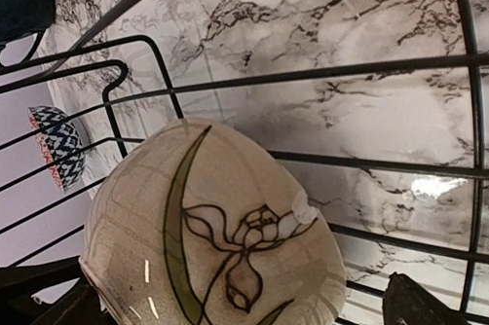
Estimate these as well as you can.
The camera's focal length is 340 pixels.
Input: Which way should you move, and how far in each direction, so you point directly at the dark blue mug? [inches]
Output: 9 inches to the left, then 4 inches up
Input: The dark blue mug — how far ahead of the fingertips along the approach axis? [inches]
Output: about 10 inches
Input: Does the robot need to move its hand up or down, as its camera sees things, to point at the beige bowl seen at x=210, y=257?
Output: up
